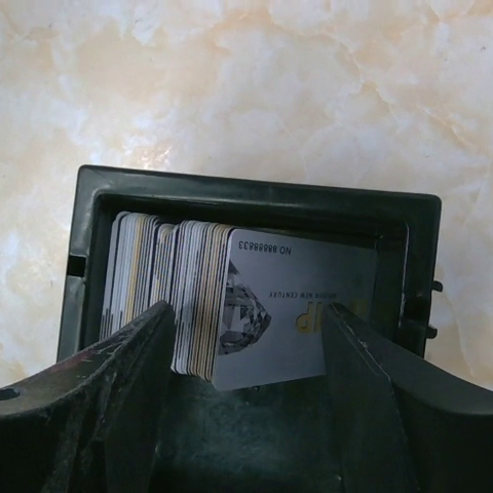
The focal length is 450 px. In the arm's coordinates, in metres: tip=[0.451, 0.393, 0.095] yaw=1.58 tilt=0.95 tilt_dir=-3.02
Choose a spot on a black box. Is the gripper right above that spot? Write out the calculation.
Black box: at (257, 197)
Where the gripper would land: (250, 310)
Offset right in the image ≈ 0.003 m
Offset up in the image ≈ 0.036 m
Image right, in the arm's axes = (cos(yaw), sin(yaw)) = (cos(1.58), sin(1.58)) = (-0.009, 1.000)
Image up, in the arm's axes = (-sin(yaw), cos(yaw)) = (-1.000, -0.009)
Move = offset right · image right + offset up · image up = 0.003 · (-0.009, 1.000) + 0.036 · (-1.000, -0.009) = (-0.036, 0.003) m
Goal = tip + move = (0.451, 0.393) + (-0.036, 0.003) = (0.415, 0.396) m
Distance to move = √((-0.036)² + 0.003²) = 0.036 m
Lined up (within 0.02 m)? 0.036 ≥ 0.02, so no
